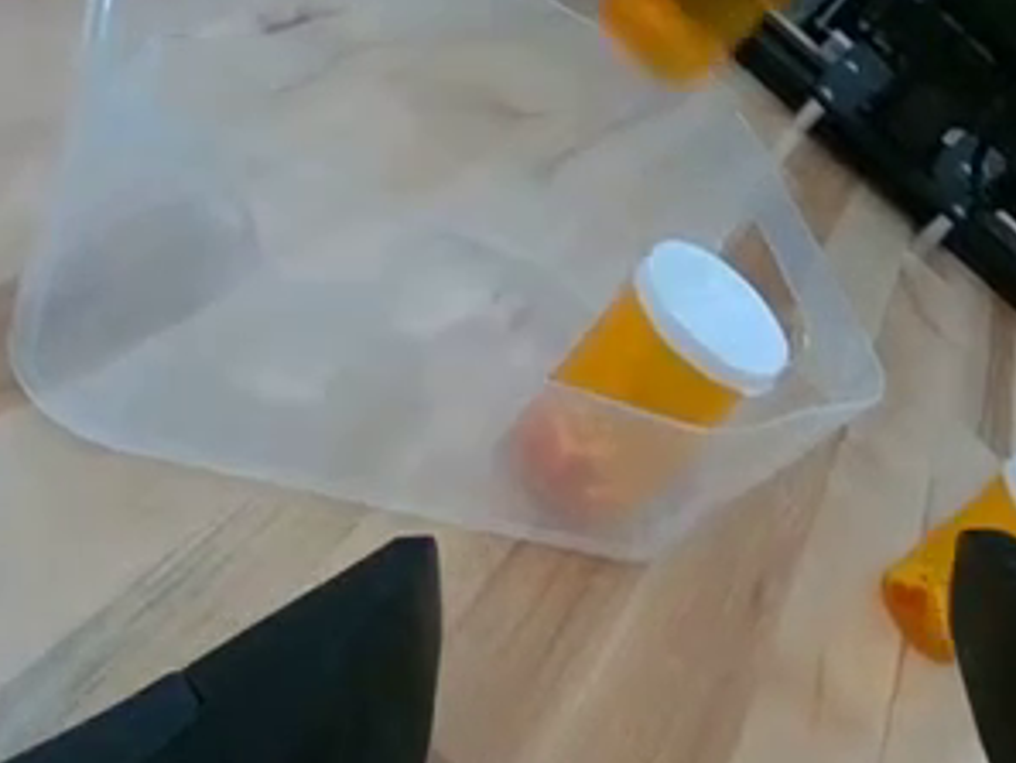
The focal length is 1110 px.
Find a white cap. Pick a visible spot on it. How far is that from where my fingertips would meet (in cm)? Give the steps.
Where the fingertips would meet: at (709, 583), depth ≈ 11.0 cm
White cap: at (709, 313), depth ≈ 27.6 cm
Forward = object depth − fingertip depth = 27.6 − 11.0 = 16.6 cm
Right of the fingertips ≈ 1.5 cm
Down from the fingertips ≈ -3.8 cm
Total distance = √(forward² + right² + down²) = √(16.6² + 1.5² + (-3.8)²) = 17.1 cm
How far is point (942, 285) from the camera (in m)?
0.655
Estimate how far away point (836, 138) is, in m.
0.705
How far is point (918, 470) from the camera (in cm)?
46.3
